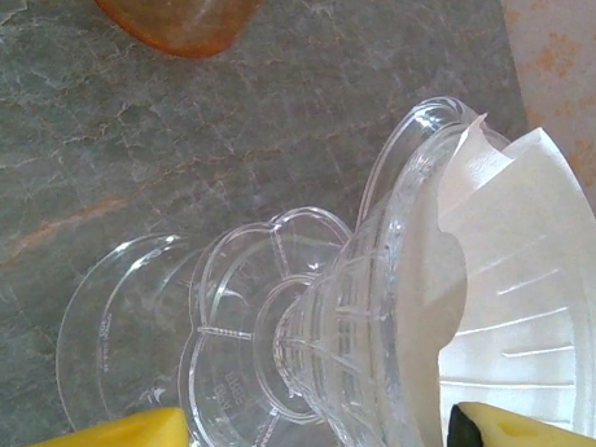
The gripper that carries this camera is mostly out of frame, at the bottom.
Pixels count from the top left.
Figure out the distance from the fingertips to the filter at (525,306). I estimate 9.4 cm.
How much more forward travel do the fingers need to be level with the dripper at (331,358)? 2.0 cm forward.
